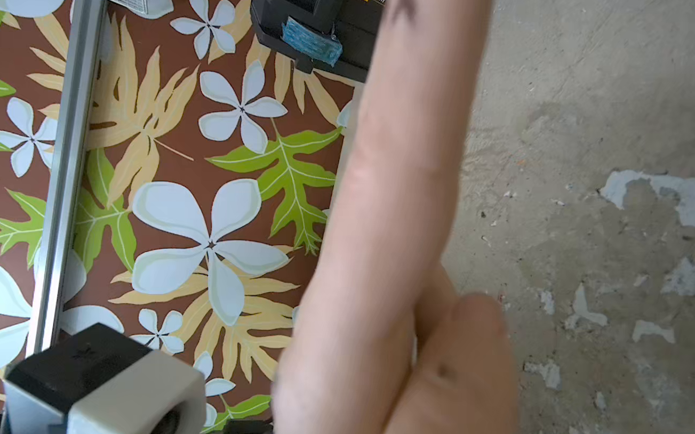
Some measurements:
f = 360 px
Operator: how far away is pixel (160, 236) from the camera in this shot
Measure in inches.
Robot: I'd say 25.4 inches.
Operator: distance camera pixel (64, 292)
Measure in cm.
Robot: Looks like 61.6 centimeters.
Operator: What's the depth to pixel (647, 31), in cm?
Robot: Depth: 16.8 centimeters.
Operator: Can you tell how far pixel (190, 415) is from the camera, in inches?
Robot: Somewhere near 4.8 inches.
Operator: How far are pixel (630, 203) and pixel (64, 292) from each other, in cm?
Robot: My estimate is 76.2 centimeters.
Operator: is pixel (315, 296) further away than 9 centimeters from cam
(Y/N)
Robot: N.
